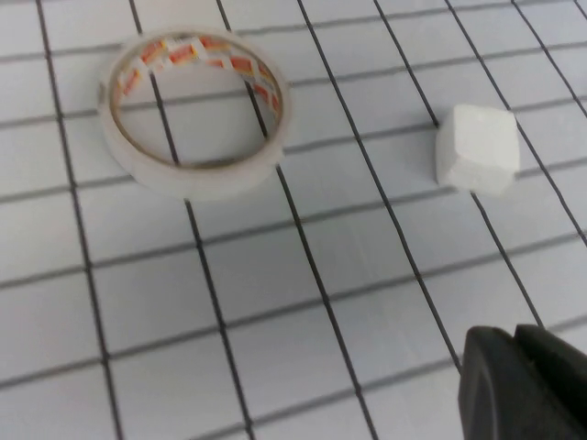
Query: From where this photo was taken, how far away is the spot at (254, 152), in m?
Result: ~0.297 metres
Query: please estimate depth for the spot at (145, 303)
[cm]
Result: ~24.9 centimetres
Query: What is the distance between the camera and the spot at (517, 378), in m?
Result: ~0.090 metres
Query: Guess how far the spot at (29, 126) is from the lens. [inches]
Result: ~11.2 inches
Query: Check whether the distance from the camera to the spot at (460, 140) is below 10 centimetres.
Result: nope
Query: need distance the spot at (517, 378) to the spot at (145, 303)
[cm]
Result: ~19.0 centimetres
